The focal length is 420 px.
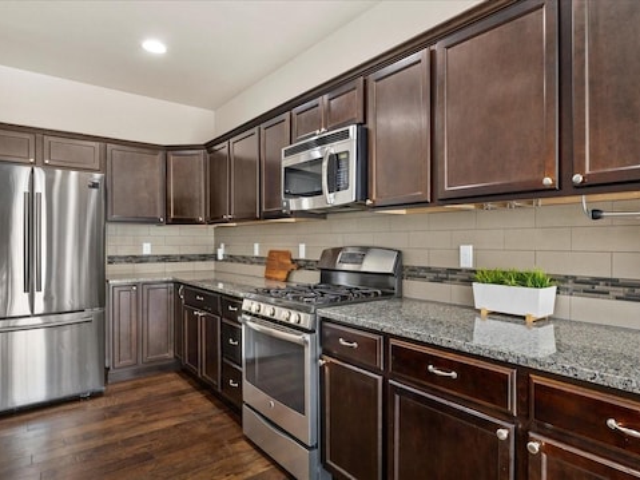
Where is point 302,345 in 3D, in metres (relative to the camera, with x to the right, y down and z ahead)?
(-0.08, 0.54, 2.18)

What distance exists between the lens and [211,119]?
499cm

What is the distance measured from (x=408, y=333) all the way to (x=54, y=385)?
10.1ft

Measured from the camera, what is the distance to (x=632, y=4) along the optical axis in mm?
1230

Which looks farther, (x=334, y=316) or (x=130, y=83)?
(x=130, y=83)

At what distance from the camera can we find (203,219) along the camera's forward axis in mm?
4306

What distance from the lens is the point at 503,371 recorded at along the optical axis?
1.29m

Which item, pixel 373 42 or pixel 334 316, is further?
pixel 373 42

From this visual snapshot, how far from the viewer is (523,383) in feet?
4.05

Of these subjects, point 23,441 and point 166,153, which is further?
point 166,153

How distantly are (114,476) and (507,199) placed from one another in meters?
2.45

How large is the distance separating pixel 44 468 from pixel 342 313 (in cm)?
194

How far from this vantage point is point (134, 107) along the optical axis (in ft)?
14.8

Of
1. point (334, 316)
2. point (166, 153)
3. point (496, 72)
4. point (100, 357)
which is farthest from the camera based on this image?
point (166, 153)

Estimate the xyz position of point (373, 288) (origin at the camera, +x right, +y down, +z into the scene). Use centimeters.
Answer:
(34, 30, 262)

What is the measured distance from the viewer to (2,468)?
2.53m

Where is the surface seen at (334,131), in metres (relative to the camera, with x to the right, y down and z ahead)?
(0.09, -0.61, 2.39)

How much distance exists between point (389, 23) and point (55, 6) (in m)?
2.10

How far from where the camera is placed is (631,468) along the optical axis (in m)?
0.99

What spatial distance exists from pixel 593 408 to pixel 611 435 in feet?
0.23

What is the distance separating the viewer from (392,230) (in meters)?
2.61

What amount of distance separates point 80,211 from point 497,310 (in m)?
3.21

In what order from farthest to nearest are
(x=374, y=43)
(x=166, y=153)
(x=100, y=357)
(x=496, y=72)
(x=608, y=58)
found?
(x=166, y=153), (x=100, y=357), (x=374, y=43), (x=496, y=72), (x=608, y=58)
